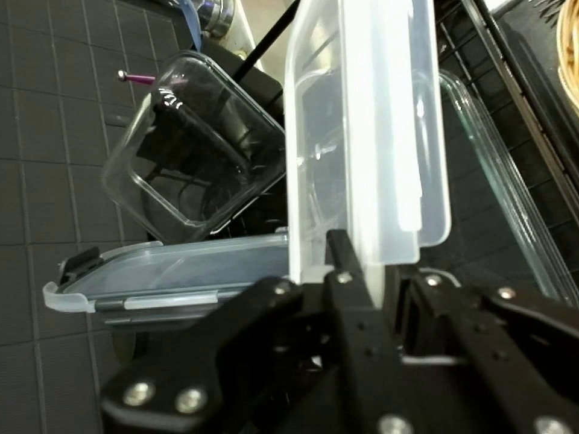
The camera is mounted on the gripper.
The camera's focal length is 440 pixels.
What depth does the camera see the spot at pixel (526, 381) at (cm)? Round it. The spot at pixel (526, 381) sits about 8 cm away.
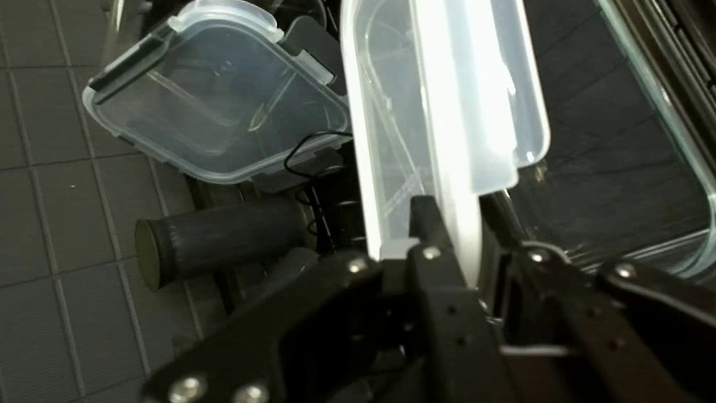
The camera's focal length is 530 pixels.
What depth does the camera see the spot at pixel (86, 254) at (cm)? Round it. The spot at pixel (86, 254) sits about 45 cm away.
